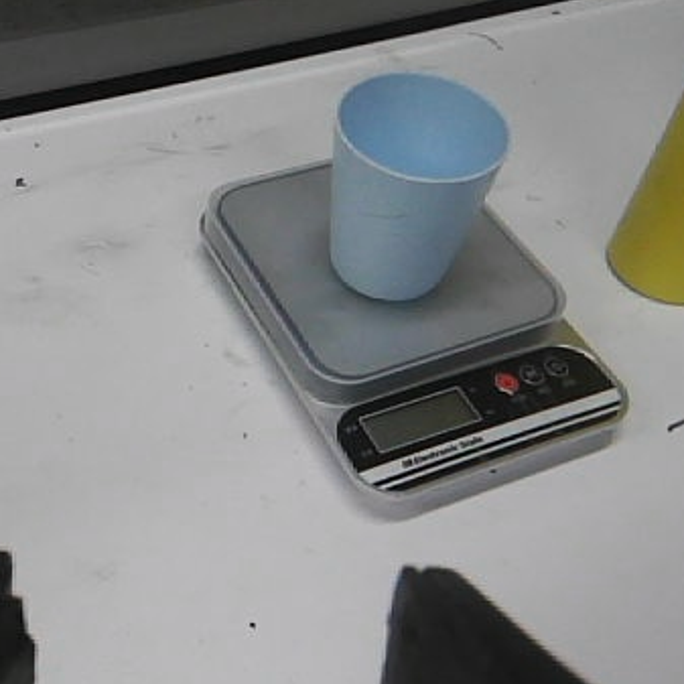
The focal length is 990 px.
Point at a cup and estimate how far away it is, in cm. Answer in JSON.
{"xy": [419, 151], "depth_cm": 46.3}
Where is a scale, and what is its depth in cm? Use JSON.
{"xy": [463, 388], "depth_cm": 46.6}
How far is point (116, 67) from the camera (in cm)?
62.6
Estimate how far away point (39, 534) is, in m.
0.43
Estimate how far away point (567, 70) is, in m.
0.69
